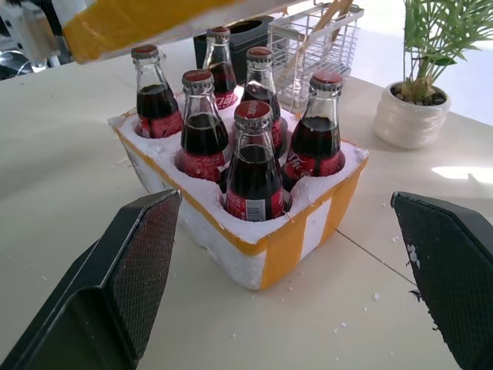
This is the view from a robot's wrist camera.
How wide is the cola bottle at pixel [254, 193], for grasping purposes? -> 38 millimeters
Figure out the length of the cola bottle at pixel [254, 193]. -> 99 millimeters
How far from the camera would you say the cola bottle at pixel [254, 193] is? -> 248 millimeters
